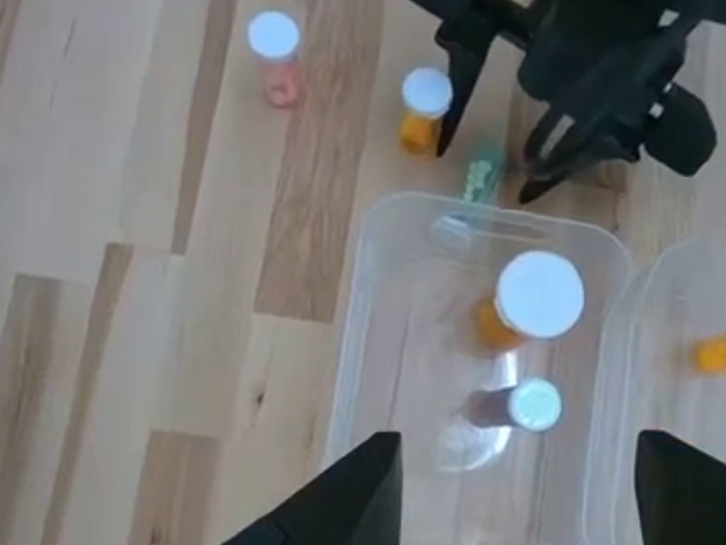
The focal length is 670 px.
For a vector drawn from the small bottle at (272, 33) to the white cap at (541, 288) in image coordinates, does its horizontal component point left or right? Format: JSON
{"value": "right"}

If the box drawn around the small bottle at (272, 33) is expanded until it covers the white cap at (541, 288) too, which vertical edge of the box stays where it was, the left or right one? Format: JSON
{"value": "left"}

